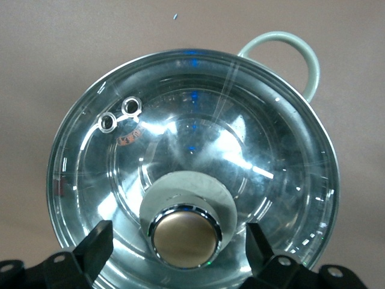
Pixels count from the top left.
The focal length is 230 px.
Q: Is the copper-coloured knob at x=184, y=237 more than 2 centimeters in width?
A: Yes.
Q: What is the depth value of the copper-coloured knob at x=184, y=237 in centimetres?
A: 12.9
